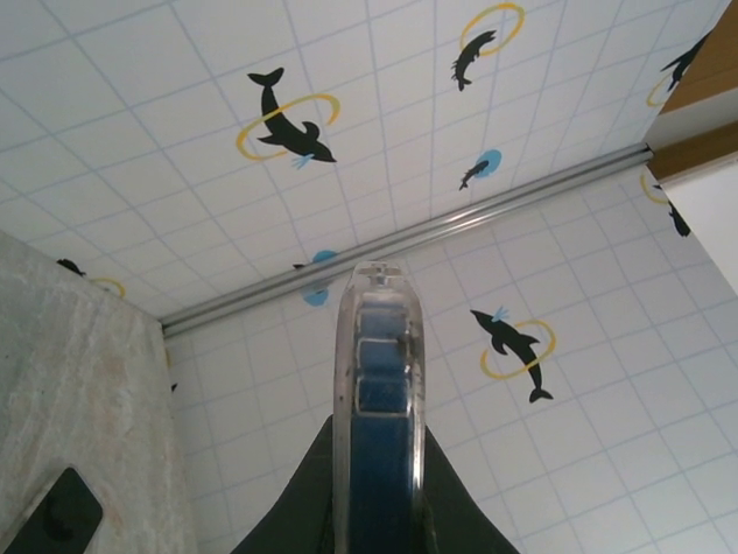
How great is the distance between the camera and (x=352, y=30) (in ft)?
1.487

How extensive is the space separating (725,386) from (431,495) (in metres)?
0.871

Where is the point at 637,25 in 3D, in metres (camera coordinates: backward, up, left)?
(-0.587, 0.325, -0.346)

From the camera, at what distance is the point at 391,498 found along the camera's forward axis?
2.75 inches

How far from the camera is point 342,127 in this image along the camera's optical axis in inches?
22.29

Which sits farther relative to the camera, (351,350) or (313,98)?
(313,98)

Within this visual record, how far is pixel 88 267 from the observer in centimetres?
62.8

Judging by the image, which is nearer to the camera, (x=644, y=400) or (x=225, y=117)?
(x=225, y=117)

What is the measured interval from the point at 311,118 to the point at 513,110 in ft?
0.990

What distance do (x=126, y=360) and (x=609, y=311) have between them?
30.21 inches

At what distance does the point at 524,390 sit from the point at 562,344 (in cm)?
10.3

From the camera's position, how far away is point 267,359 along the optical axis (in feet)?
2.654

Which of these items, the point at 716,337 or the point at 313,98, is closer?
the point at 313,98

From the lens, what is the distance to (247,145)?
538 millimetres

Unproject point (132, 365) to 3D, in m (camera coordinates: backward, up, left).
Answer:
(-0.648, -0.127, 0.339)

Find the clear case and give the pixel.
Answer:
(378, 383)

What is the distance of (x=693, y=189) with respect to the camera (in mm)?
1267

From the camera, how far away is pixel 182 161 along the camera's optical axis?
1.720 feet
